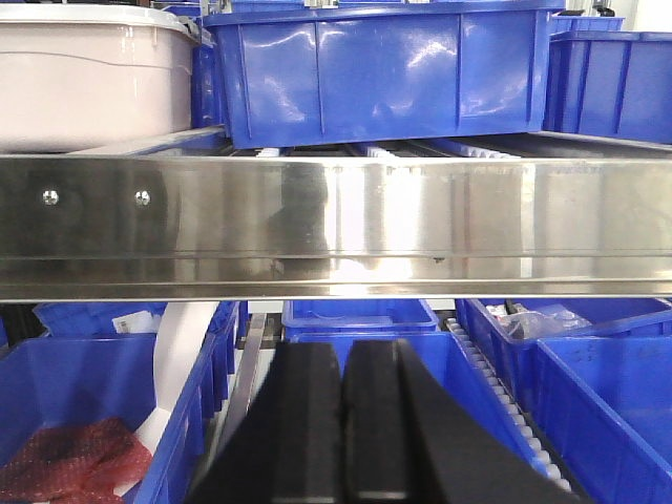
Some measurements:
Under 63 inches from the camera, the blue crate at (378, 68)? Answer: Yes
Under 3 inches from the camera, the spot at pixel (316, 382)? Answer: No
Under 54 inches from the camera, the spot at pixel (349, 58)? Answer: Yes
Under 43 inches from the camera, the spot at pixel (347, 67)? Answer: Yes
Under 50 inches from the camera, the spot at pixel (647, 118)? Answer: Yes
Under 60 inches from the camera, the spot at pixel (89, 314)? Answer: Yes
